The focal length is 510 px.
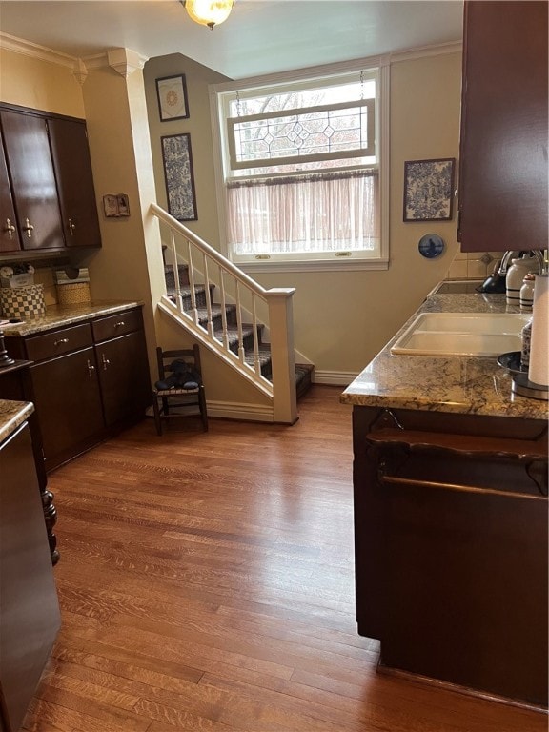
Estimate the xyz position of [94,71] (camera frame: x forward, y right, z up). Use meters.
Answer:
(3.55, -1.24, 2.04)

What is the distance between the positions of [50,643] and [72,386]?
1.86m

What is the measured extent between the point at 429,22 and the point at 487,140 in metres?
2.71

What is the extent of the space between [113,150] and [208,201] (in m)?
1.18

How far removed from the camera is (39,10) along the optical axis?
2.74 metres

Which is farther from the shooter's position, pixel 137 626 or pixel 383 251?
pixel 383 251

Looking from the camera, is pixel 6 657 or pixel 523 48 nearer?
pixel 523 48

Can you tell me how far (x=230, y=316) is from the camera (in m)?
4.72

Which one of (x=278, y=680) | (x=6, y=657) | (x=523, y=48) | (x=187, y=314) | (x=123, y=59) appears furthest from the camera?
(x=187, y=314)

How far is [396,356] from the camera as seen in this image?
175cm

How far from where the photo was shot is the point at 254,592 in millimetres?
2049

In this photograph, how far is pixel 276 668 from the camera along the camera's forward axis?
1.69 meters

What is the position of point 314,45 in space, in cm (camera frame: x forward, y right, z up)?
(353, 27, 221)

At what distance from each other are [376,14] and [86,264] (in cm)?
261

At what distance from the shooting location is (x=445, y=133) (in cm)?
385

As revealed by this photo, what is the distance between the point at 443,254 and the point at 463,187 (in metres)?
3.04

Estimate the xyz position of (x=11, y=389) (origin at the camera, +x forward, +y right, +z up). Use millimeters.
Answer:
(2012, -1030, -92)

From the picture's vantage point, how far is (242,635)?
1.84m

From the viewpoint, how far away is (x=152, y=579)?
2.16 meters

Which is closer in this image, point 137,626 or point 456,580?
point 456,580

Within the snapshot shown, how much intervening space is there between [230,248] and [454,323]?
9.23 ft

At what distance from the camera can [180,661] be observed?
1.73 meters

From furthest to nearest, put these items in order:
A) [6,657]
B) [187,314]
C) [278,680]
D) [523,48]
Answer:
[187,314]
[278,680]
[6,657]
[523,48]
